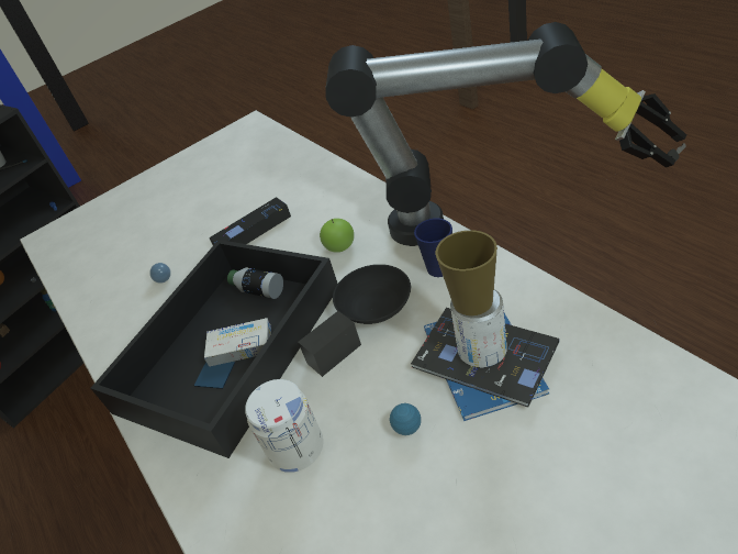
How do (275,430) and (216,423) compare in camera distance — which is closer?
(275,430)

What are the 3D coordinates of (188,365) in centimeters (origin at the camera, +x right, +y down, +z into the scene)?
(-32.4, 15.8, 110.1)

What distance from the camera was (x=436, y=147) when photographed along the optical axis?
2910 millimetres

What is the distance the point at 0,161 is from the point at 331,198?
4.381ft

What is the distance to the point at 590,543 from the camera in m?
0.759

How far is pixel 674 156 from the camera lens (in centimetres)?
112.1

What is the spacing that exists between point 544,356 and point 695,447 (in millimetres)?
223

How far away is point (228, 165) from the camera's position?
62.79 inches

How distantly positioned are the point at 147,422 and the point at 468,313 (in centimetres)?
54.7

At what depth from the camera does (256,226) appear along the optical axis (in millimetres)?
1327

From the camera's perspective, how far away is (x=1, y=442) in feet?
6.980

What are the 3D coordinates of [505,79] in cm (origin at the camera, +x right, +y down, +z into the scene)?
(22.5, -32.5, 104.0)

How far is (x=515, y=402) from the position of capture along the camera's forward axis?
90.4 centimetres

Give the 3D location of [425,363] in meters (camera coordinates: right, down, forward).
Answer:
(0.088, 0.134, 0.976)

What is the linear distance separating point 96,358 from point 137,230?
40.0 cm

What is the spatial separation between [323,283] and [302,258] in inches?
2.55

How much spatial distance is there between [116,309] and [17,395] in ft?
4.377

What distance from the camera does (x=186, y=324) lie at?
46.31 inches

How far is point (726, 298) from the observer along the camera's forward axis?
196.6 centimetres
